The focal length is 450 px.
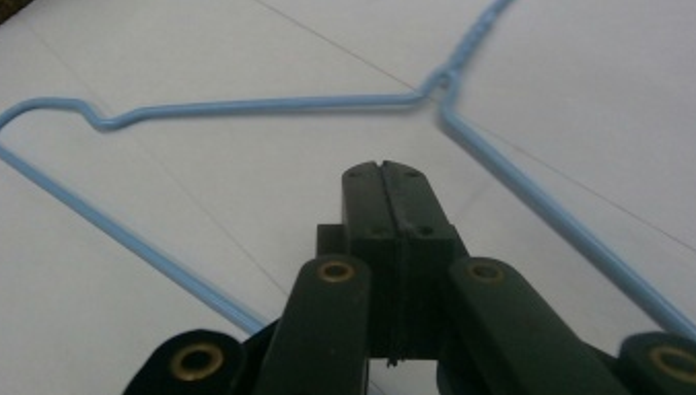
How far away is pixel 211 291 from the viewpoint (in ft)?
0.525

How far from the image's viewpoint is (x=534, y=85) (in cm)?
17.0

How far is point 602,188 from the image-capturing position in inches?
5.80

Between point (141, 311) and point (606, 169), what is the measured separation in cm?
16.9

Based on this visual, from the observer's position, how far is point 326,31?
8.10 inches

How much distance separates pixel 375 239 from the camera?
7.4 cm

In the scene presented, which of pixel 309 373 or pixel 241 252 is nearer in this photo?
pixel 309 373

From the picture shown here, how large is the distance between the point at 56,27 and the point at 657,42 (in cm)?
30.1

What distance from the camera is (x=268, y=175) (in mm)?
177

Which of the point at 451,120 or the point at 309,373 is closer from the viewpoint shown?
the point at 309,373

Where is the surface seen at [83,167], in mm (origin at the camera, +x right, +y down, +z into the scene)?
(-120, -14, 199)

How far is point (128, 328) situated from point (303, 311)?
0.414ft

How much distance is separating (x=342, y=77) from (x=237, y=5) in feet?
0.267

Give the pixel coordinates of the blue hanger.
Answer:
(244,108)

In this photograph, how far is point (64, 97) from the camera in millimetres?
222

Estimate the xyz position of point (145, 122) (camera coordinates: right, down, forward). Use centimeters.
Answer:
(-9.4, -3.5, 20.4)

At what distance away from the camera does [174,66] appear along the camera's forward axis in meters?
0.217

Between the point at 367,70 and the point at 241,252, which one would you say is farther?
the point at 367,70
